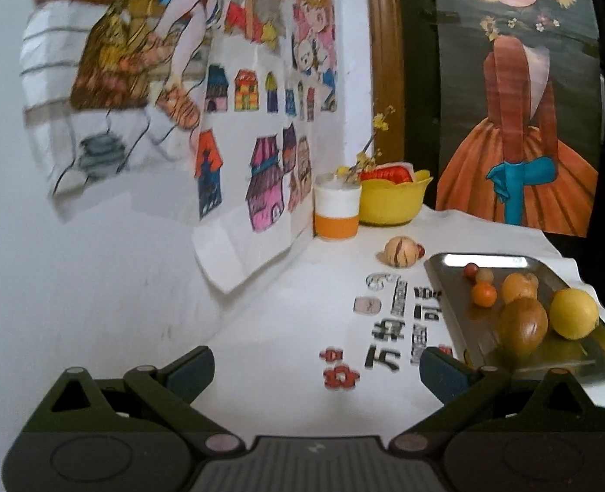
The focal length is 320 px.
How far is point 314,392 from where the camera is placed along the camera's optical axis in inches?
9.39

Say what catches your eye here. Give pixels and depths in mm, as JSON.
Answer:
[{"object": "white table cover", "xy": [296, 317], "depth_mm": 344}, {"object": "metal tray", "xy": [448, 313], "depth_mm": 336}]

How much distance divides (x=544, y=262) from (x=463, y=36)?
0.740 m

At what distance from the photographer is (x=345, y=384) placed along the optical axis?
0.246 meters

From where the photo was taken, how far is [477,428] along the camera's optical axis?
5.6 cm

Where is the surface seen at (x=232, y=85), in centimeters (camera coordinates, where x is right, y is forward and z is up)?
(-7.2, 29.6, 16.4)

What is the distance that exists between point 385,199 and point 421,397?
42.0 cm

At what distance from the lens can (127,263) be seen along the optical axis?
211 millimetres

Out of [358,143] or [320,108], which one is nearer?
[320,108]

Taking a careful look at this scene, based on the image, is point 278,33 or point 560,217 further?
point 560,217

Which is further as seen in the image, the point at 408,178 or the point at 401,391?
the point at 408,178

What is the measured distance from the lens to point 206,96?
0.265 meters

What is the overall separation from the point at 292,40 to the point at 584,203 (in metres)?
1.042

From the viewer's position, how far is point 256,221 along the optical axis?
374 millimetres

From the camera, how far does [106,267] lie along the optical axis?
19.2 centimetres

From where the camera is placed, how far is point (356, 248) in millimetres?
528

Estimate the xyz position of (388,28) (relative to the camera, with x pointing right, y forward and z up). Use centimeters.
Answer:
(20.0, 63.4, 53.4)

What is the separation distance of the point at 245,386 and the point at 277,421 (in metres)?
0.047
